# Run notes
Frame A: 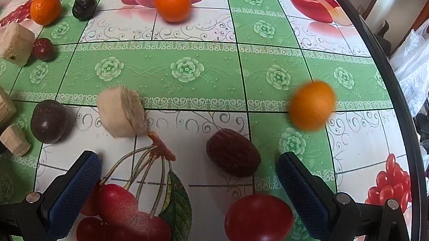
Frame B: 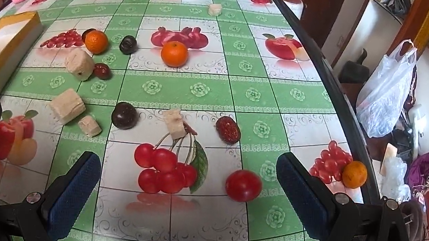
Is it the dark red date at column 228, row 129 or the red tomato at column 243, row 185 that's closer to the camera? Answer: The red tomato sits closer.
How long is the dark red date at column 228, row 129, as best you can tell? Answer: About 3.0 centimeters.
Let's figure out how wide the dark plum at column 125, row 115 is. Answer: About 2.8 centimeters.
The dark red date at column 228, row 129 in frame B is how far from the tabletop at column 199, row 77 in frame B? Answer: My estimate is 9.2 centimeters.
